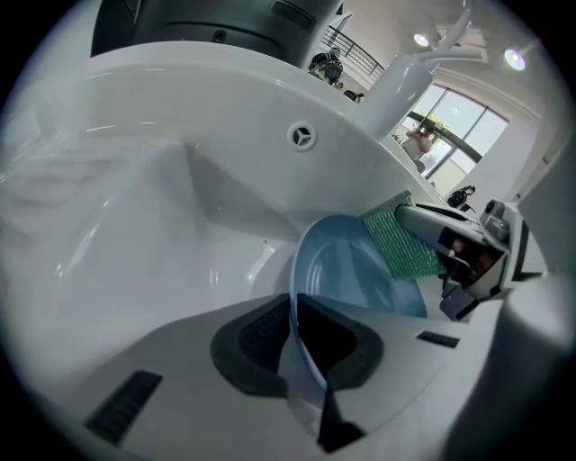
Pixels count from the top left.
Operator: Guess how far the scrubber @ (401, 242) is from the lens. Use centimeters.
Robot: 15.3 centimetres.
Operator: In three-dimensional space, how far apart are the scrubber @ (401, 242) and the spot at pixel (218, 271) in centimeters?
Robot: 22.6 centimetres.
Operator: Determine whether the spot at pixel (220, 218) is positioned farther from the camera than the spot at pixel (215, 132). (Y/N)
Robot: Y.
